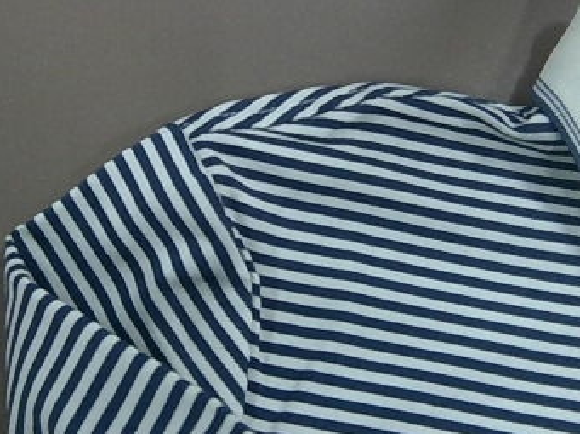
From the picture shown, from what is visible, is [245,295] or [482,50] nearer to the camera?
[245,295]

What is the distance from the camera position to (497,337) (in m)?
0.228

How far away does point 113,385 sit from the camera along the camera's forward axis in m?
0.196

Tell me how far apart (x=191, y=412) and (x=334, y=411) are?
0.146 feet

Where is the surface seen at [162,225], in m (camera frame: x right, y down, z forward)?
(-0.035, 0.002, 0.216)

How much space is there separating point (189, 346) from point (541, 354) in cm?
9.9

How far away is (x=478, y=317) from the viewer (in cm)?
22.9

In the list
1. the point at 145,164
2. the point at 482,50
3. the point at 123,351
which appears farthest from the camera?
the point at 482,50

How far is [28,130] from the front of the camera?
224 mm

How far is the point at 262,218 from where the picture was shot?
22.6 centimetres

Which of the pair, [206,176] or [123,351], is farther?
[206,176]

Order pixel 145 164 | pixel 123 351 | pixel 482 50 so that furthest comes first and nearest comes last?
pixel 482 50, pixel 145 164, pixel 123 351

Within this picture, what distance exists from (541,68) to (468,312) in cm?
8.3

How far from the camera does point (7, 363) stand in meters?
0.207

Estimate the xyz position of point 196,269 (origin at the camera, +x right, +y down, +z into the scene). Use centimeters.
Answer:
(-2.6, 1.4, 21.5)

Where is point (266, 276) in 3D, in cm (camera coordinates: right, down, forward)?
(-0.7, 1.7, 22.3)

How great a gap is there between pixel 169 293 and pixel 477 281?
0.088 m

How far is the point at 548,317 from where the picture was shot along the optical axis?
232mm

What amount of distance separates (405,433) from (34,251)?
11.2cm

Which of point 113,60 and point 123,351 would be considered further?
point 113,60

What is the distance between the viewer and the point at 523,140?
241 mm

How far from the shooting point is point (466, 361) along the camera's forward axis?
8.84 inches

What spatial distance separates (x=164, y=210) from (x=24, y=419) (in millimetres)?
65
